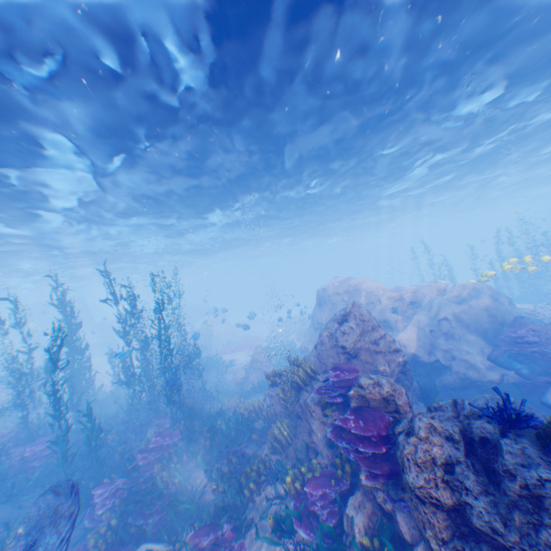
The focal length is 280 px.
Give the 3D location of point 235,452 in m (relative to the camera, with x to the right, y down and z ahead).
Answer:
(-1.41, 6.23, 9.70)

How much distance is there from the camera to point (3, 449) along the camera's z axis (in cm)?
1145

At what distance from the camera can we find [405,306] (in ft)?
54.0

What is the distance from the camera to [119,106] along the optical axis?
918cm

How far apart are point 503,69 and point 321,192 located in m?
12.4

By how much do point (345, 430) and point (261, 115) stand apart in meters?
11.3

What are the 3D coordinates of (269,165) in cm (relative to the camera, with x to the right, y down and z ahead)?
(-32, -625, 1570)

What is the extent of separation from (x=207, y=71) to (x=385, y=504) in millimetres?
11669

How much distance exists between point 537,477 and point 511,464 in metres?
0.25

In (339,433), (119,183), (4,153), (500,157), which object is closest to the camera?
(339,433)

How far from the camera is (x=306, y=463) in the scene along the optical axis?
700cm

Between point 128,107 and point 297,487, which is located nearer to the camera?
point 297,487

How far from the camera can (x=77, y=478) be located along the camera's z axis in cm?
1027

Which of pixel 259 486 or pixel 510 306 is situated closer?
pixel 259 486

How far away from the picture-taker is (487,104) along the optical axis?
13.8 m

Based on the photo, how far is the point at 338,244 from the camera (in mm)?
58312

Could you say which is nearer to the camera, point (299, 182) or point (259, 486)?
point (259, 486)

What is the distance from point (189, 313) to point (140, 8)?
42.4m

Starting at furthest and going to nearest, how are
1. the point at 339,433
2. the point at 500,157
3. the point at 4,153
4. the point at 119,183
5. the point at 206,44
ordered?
the point at 500,157 > the point at 119,183 > the point at 4,153 > the point at 206,44 > the point at 339,433

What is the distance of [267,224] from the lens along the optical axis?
95.6ft

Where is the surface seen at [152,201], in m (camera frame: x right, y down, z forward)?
(-7.73, -4.69, 17.36)

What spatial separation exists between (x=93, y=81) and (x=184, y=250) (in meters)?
26.5

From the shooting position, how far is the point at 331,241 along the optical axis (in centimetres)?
5222
